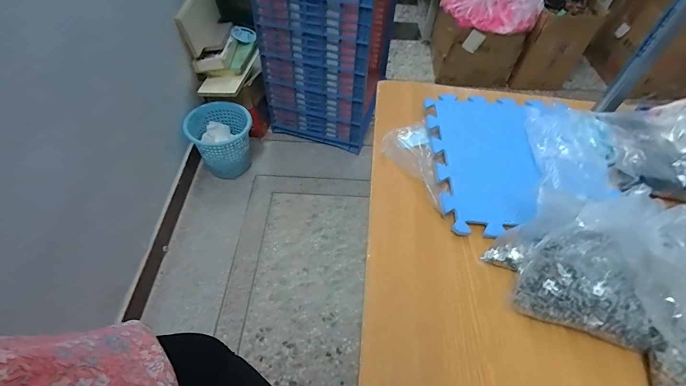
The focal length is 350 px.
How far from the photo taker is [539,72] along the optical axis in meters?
2.064

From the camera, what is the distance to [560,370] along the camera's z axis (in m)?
0.412

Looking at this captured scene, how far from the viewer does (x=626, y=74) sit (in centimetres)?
60.2

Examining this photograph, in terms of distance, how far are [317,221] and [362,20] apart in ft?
2.510

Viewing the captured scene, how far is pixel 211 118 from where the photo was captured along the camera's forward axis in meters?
1.560

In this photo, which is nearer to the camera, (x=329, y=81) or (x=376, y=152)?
(x=376, y=152)

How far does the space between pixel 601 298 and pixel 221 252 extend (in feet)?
3.948

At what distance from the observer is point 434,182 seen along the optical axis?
549 millimetres

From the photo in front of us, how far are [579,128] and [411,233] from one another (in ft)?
1.222

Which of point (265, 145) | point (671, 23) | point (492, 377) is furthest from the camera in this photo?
point (265, 145)

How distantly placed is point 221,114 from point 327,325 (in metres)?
1.003

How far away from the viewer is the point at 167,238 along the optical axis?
1.394m

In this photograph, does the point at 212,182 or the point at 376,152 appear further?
the point at 212,182

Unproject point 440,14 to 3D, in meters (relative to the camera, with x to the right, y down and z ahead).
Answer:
(0.583, -1.062, 2.111)

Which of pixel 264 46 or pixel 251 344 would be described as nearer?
pixel 251 344

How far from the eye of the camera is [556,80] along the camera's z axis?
6.995 ft

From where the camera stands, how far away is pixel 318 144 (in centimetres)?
173.6

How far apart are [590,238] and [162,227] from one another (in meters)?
1.384

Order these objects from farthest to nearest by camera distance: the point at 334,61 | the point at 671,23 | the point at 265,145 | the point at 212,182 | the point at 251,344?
the point at 265,145
the point at 212,182
the point at 334,61
the point at 251,344
the point at 671,23

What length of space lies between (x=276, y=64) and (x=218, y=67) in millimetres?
282

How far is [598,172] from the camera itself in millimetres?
558

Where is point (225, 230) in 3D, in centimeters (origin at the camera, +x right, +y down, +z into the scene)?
(-46.4, 14.6, 139.8)

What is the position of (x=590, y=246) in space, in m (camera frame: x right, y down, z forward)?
(0.294, 0.064, 0.421)
